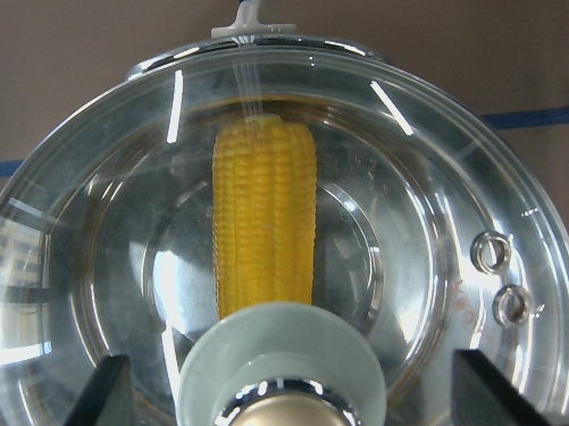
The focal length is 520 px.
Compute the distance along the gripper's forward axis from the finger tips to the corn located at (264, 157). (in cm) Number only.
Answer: 8.1
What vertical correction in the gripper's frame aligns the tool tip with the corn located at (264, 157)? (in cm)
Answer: up by 5.6
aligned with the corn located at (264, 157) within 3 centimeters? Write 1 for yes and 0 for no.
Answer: 0
